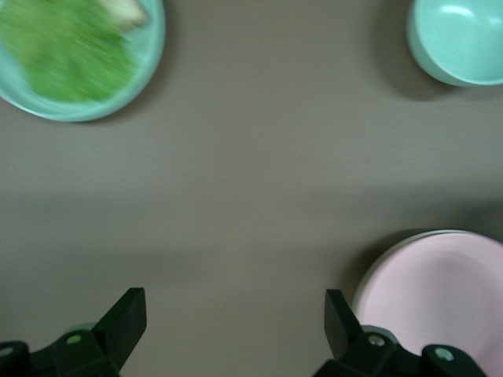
Operator: teleop check: sideways distance from claw to the pink plate seen at 440,298?
[A] left 0.22 meters
[B] right 0.22 meters
Robot: B
Operator: If I want the fingers aimed exactly at the mint-green bowl seen at 460,39, how do I shift them without going forward?
[A] left 0.23 meters, then up 0.21 meters
[B] left 0.23 meters, then down 0.21 meters
[C] right 0.23 meters, then down 0.21 meters
[D] right 0.23 meters, then up 0.21 meters
Robot: D
Operator: Along the approach direction, how far is the mint-green bowl seen at 460,39 past the fingertips?
[A] 0.18 meters
[B] 0.54 meters
[C] 0.11 meters
[D] 0.32 meters
Robot: A
Operator: Along the line the hand is pointing, how far ahead of the fingertips does the pink plate seen at 440,298 lie?
[A] 0.09 meters
[B] 0.33 meters
[C] 0.17 meters
[D] 0.65 meters
Robot: C
